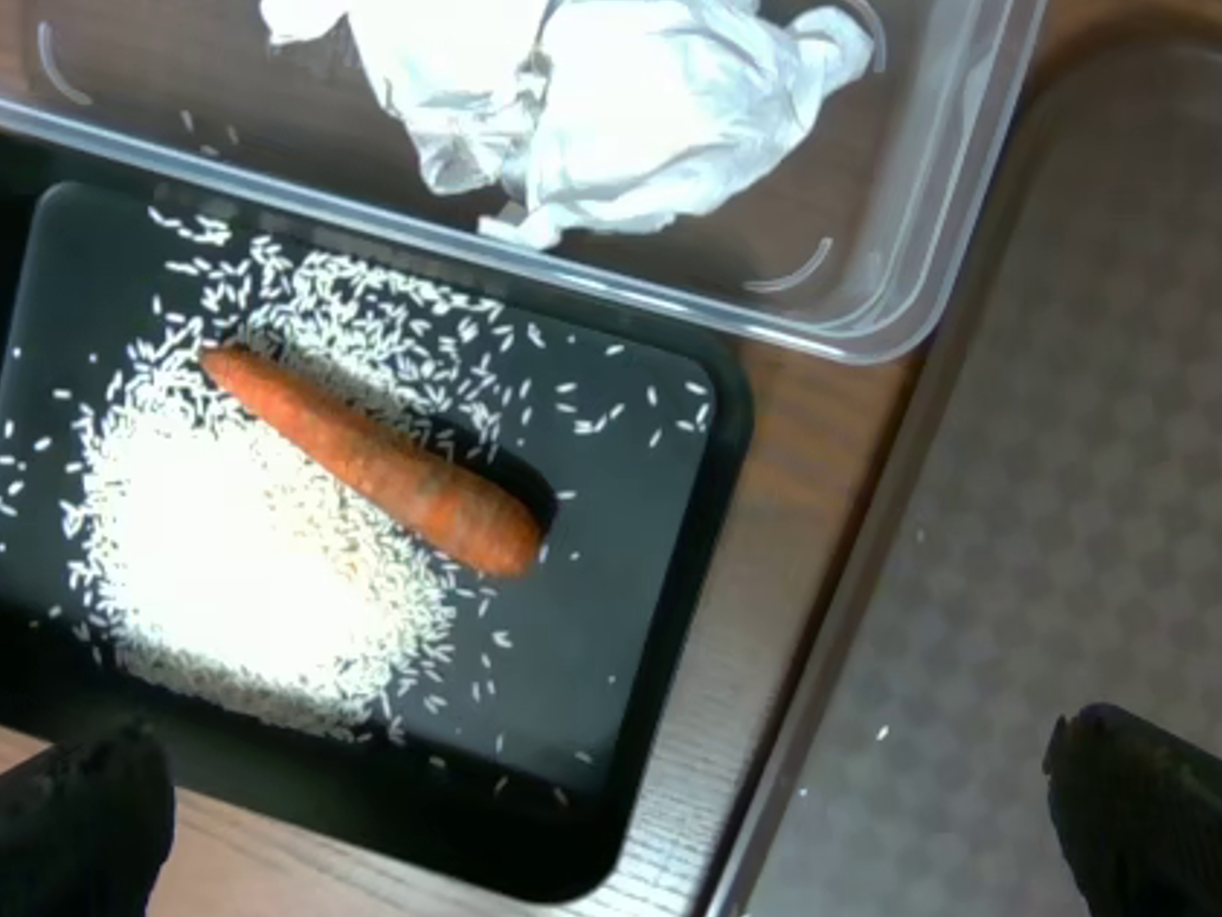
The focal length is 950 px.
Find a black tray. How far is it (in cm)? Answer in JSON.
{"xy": [36, 248], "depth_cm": 33.3}
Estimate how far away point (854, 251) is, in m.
0.307
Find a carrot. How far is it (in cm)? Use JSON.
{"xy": [442, 500], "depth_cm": 30.0}
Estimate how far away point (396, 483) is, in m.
0.302
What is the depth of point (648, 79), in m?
0.278
